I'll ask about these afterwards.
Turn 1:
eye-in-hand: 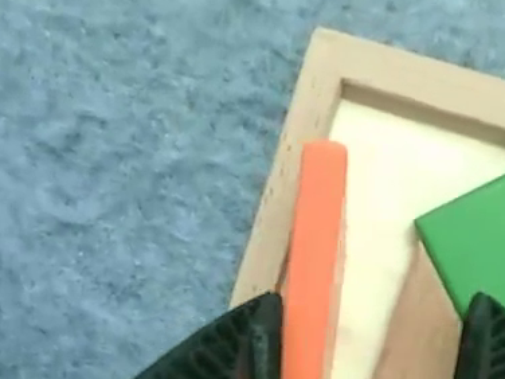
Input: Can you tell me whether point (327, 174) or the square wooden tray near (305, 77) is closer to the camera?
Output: Point (327, 174).
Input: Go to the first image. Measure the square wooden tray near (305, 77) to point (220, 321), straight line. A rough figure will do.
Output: 6 cm.
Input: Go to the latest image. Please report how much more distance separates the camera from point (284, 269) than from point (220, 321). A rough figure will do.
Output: 3 cm.
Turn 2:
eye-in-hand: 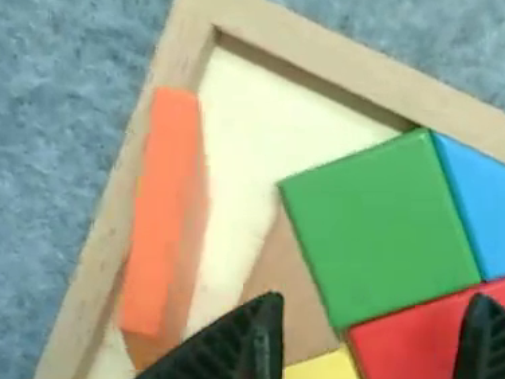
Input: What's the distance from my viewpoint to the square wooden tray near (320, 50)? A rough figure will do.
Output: 13 cm.
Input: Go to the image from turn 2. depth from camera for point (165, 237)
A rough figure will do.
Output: 12 cm.
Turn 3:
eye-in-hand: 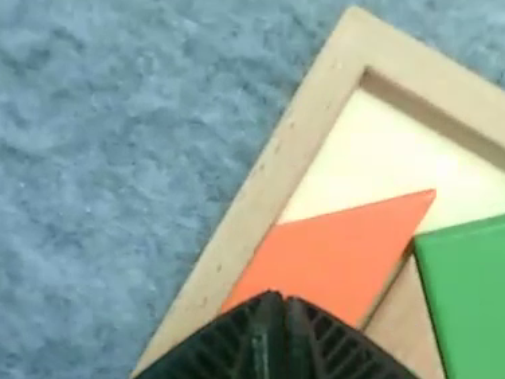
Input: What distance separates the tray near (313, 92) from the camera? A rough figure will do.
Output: 12 cm.
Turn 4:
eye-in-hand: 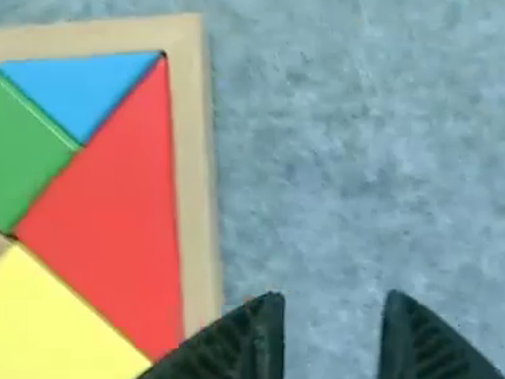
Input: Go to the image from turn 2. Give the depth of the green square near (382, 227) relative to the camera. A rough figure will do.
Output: 13 cm.
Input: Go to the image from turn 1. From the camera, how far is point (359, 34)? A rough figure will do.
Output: 14 cm.
